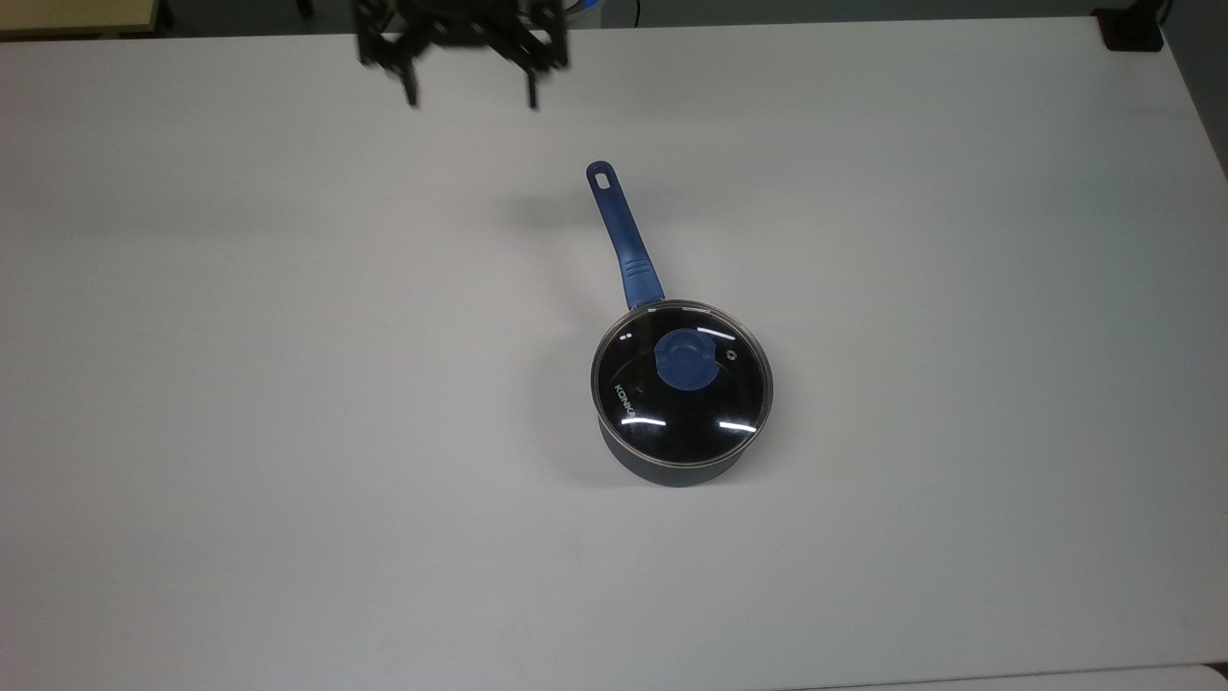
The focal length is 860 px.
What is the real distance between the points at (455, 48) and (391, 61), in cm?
4.9
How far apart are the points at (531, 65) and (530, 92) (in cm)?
3.0
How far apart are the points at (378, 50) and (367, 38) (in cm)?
1.5
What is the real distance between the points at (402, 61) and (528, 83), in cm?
9.2
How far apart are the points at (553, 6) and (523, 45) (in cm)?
4.7
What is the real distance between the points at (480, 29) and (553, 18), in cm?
5.1
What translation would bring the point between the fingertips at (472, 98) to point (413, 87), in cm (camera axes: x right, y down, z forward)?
-4.2, -0.2, -2.0
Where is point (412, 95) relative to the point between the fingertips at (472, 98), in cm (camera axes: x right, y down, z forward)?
-4.3, 0.3, -1.9
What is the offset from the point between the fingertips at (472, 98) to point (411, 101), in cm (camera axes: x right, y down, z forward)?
-4.5, 0.6, -1.3
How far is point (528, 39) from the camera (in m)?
0.63
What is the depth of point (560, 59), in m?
0.62
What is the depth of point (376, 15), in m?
0.59
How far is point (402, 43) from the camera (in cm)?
61.4
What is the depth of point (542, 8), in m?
0.58
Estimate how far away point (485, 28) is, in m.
0.59
